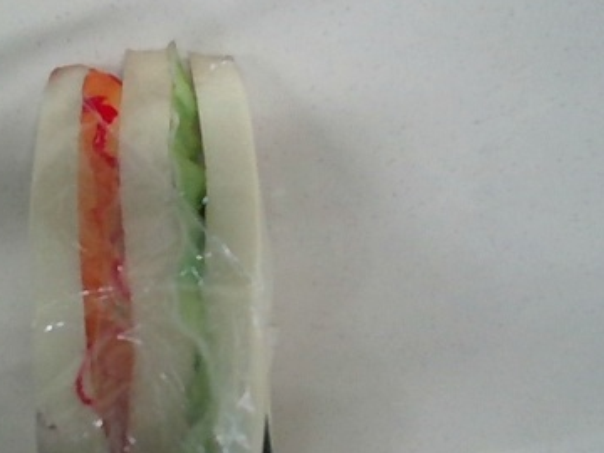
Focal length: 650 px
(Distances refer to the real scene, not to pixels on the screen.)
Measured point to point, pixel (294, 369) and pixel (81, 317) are 9 centimetres apart.
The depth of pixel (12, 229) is 17 centimetres.
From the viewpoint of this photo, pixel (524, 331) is 20 centimetres away.
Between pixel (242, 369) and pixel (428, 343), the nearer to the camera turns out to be pixel (242, 369).
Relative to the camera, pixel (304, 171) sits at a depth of 17 centimetres.
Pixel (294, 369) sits 19 centimetres from the camera.
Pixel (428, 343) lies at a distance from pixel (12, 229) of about 12 centimetres.
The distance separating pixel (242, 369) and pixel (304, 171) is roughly 7 centimetres.
